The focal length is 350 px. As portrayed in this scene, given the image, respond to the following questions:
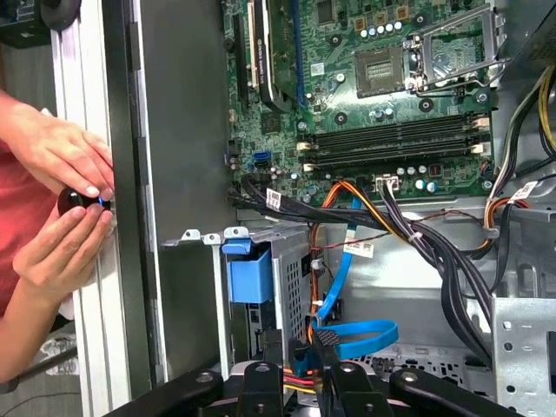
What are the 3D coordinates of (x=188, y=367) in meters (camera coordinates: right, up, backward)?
(-0.070, -0.125, -0.275)

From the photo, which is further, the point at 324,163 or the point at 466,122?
the point at 324,163

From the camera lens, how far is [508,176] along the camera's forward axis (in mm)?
273

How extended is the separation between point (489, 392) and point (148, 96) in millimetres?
331

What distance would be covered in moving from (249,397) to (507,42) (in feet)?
0.966

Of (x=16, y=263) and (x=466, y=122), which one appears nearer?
(x=466, y=122)

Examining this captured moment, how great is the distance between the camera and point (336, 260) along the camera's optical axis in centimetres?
34.5

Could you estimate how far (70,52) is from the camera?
0.487m

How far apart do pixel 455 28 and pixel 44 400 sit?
2.222 metres

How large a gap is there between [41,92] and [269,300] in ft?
6.465

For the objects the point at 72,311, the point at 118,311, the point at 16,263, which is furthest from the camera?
the point at 72,311

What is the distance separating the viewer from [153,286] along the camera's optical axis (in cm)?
22.9

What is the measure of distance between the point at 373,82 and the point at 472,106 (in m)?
0.086

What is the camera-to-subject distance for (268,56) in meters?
0.280

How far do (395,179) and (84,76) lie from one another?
0.445 m

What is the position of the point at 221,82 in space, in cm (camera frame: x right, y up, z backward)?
(-5.7, 13.9, -36.6)

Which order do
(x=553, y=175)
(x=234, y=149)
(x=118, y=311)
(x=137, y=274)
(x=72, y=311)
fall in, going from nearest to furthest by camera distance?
(x=137, y=274) < (x=553, y=175) < (x=234, y=149) < (x=118, y=311) < (x=72, y=311)

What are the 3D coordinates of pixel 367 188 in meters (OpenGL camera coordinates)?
(0.082, 0.021, -0.310)

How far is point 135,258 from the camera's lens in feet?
0.743

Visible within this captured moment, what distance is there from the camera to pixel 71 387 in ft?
5.389

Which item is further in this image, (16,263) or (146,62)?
(16,263)

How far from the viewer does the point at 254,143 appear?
1.191 ft

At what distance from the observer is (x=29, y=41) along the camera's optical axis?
65.20 inches
